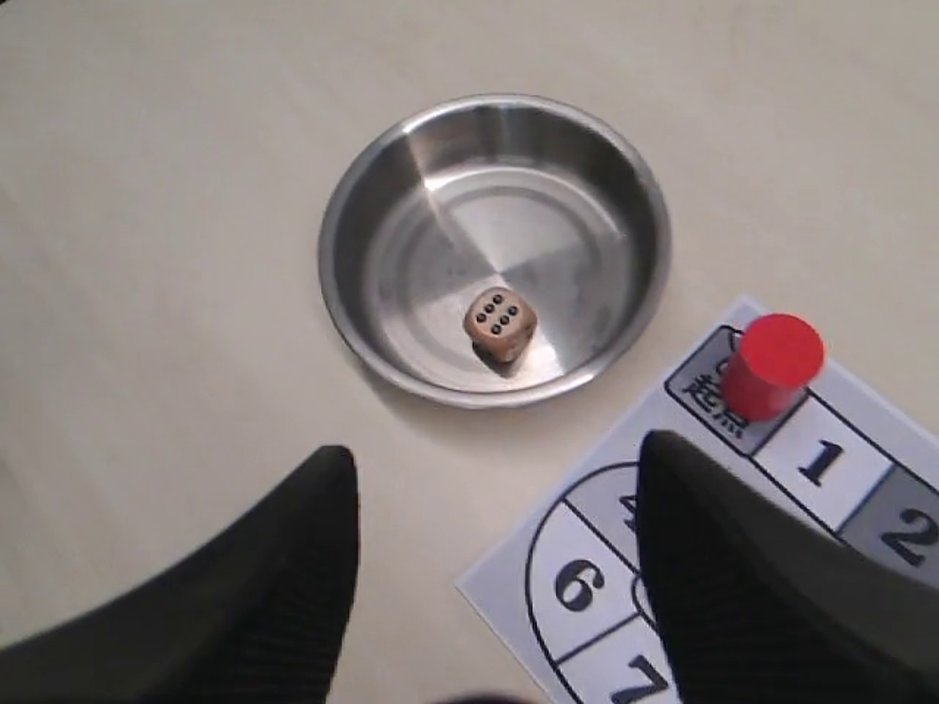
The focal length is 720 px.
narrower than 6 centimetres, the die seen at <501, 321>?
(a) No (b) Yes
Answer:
(b)
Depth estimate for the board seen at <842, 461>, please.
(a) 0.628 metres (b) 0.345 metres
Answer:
(b)
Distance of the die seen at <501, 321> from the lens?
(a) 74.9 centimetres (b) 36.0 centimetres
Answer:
(b)
